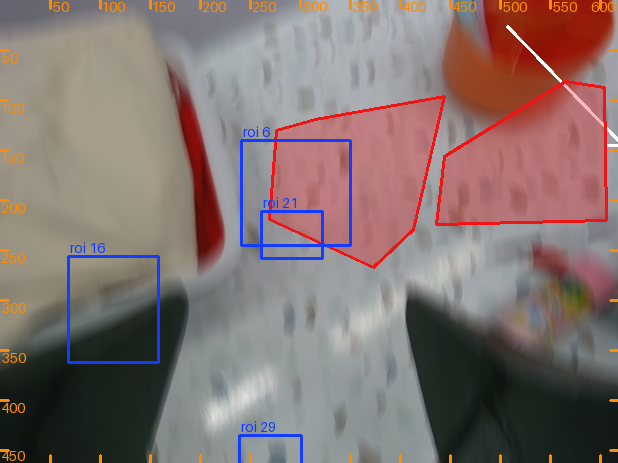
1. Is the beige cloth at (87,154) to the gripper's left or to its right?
left
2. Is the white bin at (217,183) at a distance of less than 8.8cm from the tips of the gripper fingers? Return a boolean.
false
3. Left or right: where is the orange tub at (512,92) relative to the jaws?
right
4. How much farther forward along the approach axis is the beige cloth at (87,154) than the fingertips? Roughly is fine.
about 15cm
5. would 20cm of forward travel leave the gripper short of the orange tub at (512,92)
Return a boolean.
true
